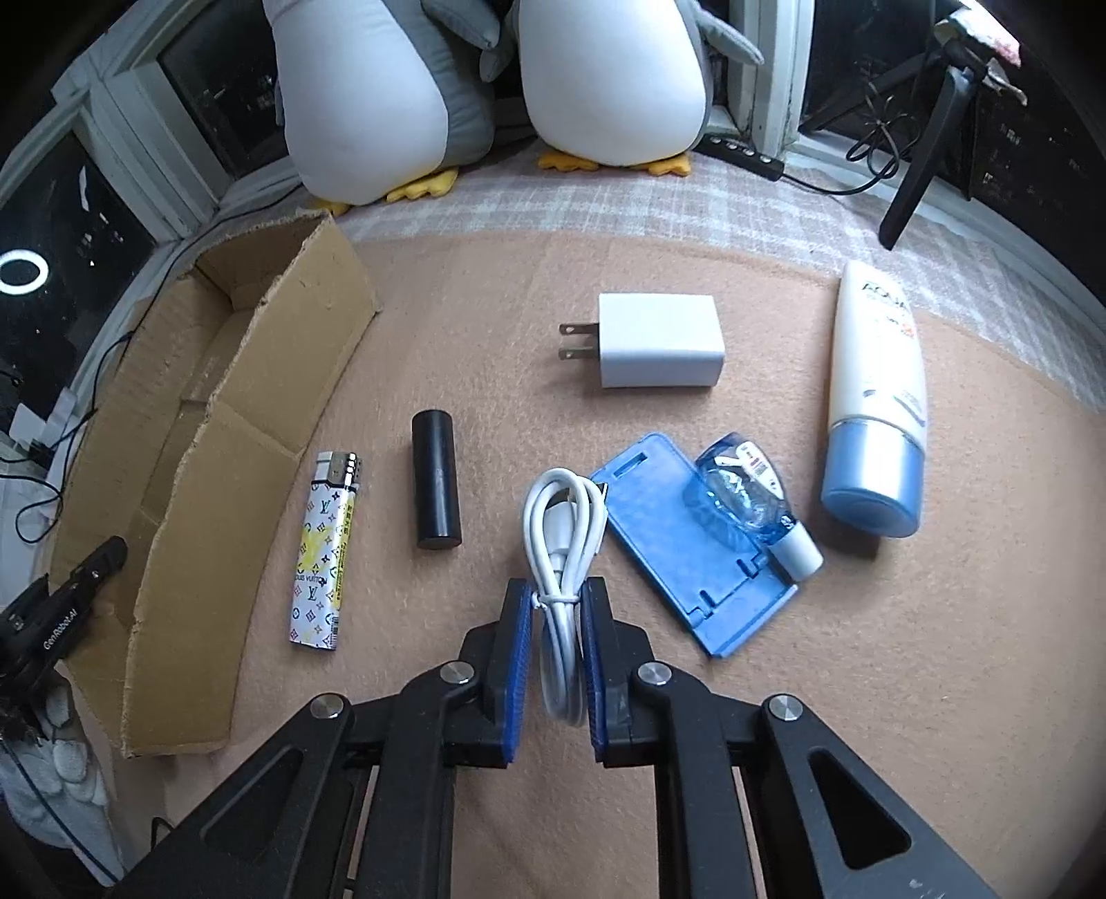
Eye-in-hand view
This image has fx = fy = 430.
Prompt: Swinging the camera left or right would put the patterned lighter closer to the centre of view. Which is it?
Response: Left.

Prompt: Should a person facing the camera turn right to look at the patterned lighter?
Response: Yes.

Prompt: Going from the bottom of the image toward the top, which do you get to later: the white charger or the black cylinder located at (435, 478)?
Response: The white charger.

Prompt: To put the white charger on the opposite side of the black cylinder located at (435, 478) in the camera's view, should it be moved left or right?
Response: Left.

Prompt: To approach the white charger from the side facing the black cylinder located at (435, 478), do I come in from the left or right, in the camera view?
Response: Left.

